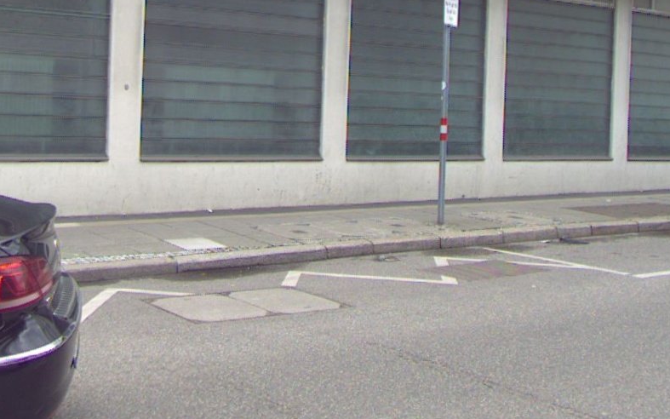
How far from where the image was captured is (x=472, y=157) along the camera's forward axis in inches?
564

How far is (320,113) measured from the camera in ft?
39.8

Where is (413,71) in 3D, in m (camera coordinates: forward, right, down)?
(13.28, 1.17, -2.04)

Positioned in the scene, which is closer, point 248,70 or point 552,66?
point 248,70

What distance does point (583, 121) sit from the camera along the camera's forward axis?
640 inches

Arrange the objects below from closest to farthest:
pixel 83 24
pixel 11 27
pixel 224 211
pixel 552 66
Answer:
pixel 11 27 < pixel 83 24 < pixel 224 211 < pixel 552 66

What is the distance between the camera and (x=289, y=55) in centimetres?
1172

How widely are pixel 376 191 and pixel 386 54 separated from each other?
6.53ft

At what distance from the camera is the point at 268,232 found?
9.07 m

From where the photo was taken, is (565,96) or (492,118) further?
(565,96)

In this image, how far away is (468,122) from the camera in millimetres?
14298

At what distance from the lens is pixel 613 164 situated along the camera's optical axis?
1684 cm

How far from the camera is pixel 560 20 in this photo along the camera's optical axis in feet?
51.3

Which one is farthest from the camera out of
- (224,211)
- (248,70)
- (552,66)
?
(552,66)

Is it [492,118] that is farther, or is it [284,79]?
[492,118]

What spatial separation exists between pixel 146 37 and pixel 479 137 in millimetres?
6305

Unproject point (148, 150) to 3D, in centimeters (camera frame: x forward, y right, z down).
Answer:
(1035, -233, -69)

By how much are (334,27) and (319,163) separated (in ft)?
6.15

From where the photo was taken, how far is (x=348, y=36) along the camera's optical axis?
1239 centimetres

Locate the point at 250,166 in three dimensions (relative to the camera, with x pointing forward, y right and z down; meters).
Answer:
(11.41, -1.14, -0.54)

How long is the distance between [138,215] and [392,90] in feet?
16.6

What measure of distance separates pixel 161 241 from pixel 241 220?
1.52 meters

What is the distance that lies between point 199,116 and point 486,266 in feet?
13.8
